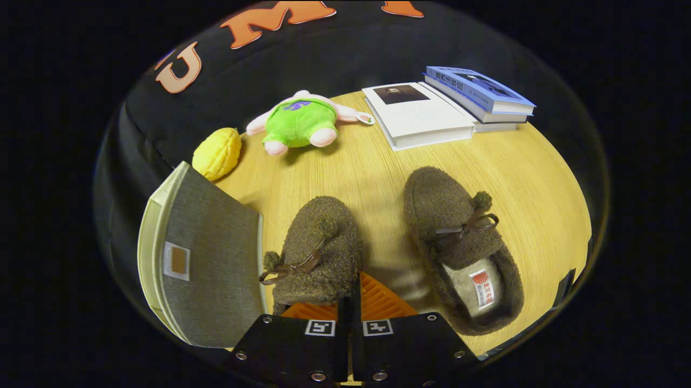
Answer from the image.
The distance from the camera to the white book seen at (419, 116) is 0.274 metres.
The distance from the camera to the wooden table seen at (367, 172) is 0.282 metres.
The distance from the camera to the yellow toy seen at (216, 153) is 0.326 metres.
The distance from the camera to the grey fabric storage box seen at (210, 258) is 0.143 metres.
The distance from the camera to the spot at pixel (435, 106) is 0.282 metres.
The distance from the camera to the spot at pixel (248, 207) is 0.252 metres.
